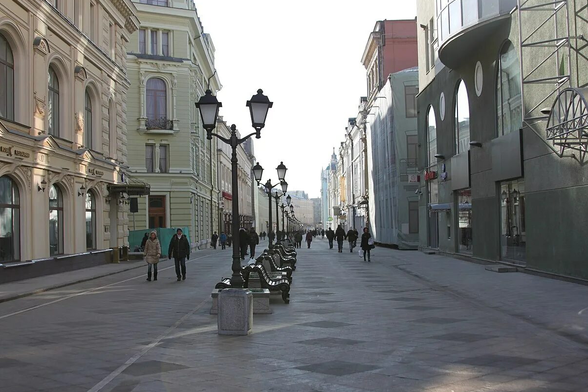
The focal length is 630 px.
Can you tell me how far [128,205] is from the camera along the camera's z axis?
1412 inches

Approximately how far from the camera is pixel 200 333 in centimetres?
956

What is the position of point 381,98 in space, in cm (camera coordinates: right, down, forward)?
(686, -765, 4999)

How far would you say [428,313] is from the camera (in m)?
11.5

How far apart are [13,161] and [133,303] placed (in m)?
8.39

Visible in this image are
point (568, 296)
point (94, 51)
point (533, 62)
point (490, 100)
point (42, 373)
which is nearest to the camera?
point (42, 373)

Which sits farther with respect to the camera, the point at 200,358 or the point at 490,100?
the point at 490,100

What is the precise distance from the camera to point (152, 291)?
16503 millimetres

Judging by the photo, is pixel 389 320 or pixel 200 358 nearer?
pixel 200 358

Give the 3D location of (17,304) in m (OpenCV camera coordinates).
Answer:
(-6.16, 2.41, 14.16)

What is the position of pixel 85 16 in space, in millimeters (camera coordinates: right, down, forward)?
(-8789, -7565, 26763)

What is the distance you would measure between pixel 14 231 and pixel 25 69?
527 centimetres

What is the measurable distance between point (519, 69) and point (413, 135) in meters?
24.5

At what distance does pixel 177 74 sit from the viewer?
47464mm

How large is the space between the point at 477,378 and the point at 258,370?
2.34 metres

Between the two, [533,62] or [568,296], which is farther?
[533,62]

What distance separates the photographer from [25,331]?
10.0 meters

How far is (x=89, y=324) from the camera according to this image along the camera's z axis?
1070cm

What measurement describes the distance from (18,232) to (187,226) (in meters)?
26.4

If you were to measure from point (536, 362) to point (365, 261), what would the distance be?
22.2 metres

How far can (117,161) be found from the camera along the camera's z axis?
31.6 metres

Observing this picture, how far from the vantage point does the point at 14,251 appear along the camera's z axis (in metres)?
20.2

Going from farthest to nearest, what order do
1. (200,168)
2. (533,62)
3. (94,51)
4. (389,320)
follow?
(200,168) → (94,51) → (533,62) → (389,320)
